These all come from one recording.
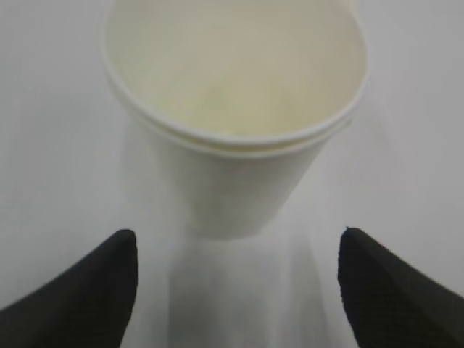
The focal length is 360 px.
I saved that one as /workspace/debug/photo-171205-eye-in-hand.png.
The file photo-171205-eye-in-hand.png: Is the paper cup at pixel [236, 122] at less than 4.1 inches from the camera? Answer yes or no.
No
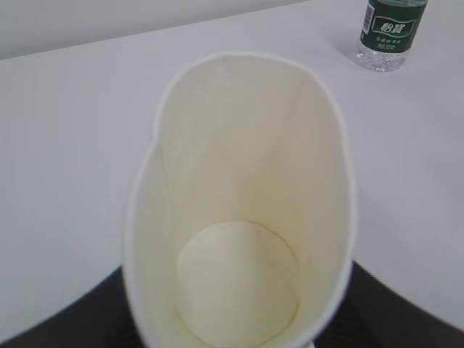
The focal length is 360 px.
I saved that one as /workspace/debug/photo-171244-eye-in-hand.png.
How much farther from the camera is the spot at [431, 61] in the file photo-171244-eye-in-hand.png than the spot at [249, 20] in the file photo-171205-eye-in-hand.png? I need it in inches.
12.5 inches
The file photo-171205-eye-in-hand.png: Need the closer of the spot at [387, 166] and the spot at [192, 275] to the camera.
The spot at [192, 275]
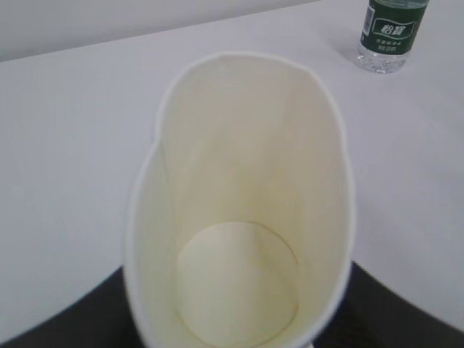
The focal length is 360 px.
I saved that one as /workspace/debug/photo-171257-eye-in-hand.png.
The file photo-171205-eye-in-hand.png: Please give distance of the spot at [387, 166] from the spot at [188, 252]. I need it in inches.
4.2 inches
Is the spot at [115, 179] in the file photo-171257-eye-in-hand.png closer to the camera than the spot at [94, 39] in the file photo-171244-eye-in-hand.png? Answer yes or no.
Yes
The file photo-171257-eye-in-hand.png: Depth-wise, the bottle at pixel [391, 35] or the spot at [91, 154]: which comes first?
The spot at [91, 154]
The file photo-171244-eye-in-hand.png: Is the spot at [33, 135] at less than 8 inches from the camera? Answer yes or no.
No
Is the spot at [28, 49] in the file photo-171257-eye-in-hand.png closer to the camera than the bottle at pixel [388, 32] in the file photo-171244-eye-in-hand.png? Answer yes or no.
No
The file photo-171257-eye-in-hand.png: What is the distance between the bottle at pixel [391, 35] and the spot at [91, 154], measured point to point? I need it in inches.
13.5 inches
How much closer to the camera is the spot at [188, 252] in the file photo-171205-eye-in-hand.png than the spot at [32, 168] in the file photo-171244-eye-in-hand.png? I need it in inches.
6.8 inches
